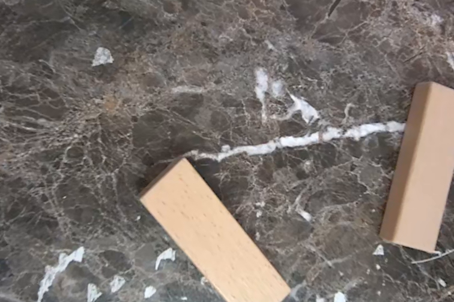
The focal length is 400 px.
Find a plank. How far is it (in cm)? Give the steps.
Location: (180, 201)
Edge pixels: (193, 263), (239, 225)
Span in the image = √((239 − 193)² + (263 − 225)²) = 60 px
Real span ≈ 2.9 cm
Depth = focal length × real span / span in the image = 400 × 2.9 / 60 = 19.3 cm
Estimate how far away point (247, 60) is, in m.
0.219
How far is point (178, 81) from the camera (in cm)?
21.1
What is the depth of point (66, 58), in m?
0.197
